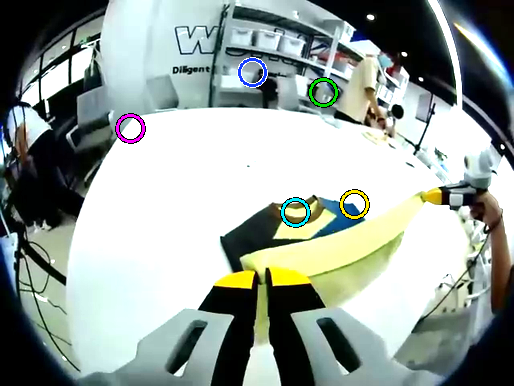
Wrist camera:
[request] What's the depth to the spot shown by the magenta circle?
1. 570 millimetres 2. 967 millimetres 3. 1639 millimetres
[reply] 1
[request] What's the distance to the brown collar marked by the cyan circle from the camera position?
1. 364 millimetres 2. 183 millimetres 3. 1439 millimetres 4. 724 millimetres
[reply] 1
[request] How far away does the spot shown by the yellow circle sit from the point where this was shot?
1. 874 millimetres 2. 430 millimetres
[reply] 2
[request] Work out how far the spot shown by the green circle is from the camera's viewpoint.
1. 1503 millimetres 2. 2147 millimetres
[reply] 2
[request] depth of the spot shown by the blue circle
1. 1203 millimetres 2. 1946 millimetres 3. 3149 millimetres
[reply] 2
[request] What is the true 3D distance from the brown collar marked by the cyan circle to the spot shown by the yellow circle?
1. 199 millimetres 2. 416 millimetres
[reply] 1
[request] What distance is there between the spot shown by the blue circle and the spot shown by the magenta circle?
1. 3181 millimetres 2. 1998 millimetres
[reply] 2
